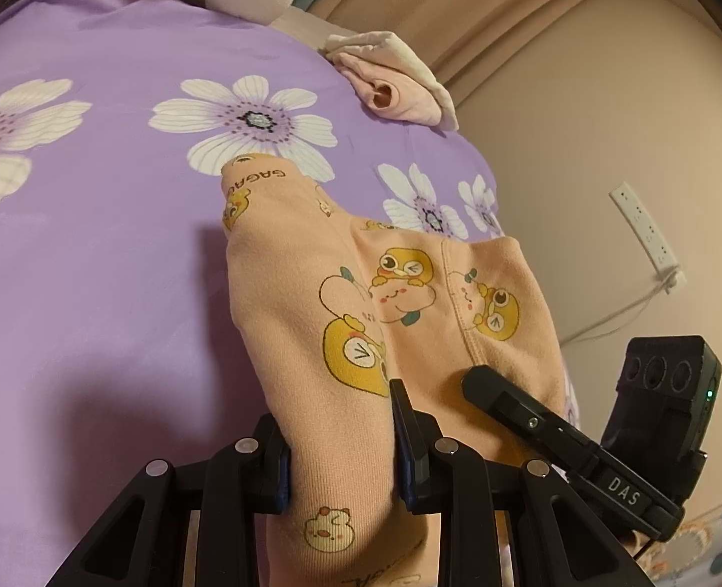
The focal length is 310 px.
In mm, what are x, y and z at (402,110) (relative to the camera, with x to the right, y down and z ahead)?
(76, -323, 473)

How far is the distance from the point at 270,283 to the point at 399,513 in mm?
83

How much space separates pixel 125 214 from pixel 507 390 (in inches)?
9.50

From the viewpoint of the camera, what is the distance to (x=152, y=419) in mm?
111

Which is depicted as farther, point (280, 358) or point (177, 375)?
point (177, 375)

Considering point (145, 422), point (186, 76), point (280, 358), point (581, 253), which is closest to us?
point (280, 358)

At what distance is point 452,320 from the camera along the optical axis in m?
0.148

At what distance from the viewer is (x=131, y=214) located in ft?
0.517

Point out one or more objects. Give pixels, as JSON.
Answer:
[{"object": "purple flowered bedspread", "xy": [78, 277]}, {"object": "small peach garment", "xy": [382, 307]}, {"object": "power strip", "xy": [647, 237]}]

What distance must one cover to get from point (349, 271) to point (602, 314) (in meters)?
1.074

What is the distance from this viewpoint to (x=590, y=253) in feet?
2.826

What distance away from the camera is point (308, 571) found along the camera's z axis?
0.190 feet

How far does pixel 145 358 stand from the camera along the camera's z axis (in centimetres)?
12.5

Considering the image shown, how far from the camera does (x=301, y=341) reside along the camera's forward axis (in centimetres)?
8.9

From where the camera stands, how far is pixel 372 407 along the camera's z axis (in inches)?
3.28

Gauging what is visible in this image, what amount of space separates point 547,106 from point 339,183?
126.9 cm

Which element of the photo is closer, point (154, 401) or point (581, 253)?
point (154, 401)

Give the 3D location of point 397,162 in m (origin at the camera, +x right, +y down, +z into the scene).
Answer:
(0.061, -0.214, 0.473)
